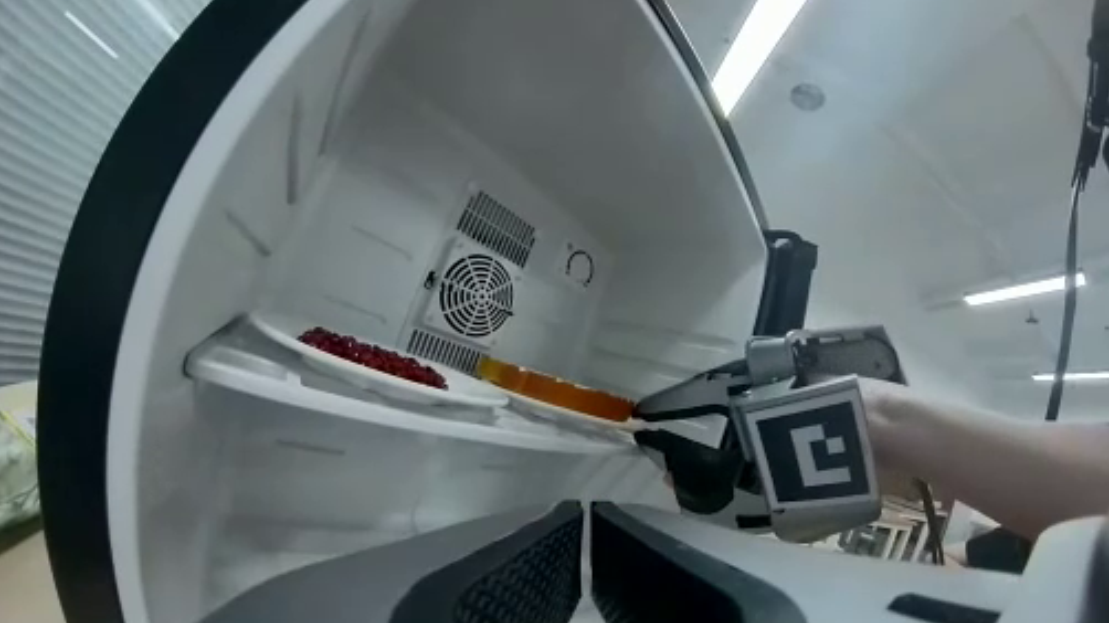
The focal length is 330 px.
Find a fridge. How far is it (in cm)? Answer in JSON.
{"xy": [442, 133], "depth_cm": 26.3}
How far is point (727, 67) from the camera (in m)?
1.49
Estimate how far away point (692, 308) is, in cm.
36.8
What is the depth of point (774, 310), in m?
0.33
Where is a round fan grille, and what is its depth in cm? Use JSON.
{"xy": [478, 290], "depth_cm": 31.0}
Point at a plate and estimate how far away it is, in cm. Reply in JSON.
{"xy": [281, 336], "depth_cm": 10.2}
